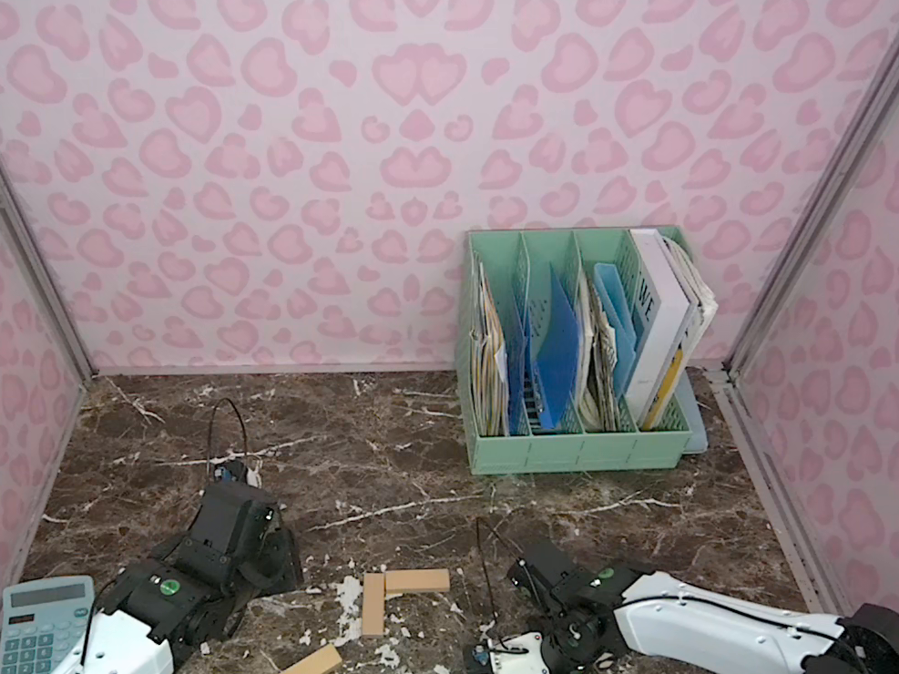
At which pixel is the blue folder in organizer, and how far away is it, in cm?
(558, 410), 111.2 cm
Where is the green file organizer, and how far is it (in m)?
(572, 347), 0.987 m
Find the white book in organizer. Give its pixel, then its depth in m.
(653, 382), 1.060 m
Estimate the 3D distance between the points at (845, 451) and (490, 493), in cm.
52.3
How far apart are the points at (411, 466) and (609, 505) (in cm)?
31.2
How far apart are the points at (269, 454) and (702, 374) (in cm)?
78.7
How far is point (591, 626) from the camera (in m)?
0.641
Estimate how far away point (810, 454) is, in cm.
108.8
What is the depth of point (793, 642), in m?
0.491
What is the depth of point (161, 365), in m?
1.277
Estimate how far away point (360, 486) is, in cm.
107.6
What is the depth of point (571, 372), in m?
1.022
